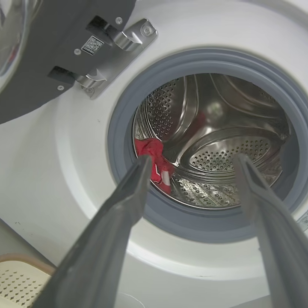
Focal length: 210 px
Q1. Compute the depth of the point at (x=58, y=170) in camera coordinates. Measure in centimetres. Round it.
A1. 41

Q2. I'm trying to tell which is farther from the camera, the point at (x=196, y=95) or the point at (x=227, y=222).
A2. point at (x=196, y=95)

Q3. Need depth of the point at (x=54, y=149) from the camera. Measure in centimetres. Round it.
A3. 39

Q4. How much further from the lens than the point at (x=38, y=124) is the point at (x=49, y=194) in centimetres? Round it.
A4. 6

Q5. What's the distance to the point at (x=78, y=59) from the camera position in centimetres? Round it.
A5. 26

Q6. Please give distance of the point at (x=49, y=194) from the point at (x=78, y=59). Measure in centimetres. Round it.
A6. 28

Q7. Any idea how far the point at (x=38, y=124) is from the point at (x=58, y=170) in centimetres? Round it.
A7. 9

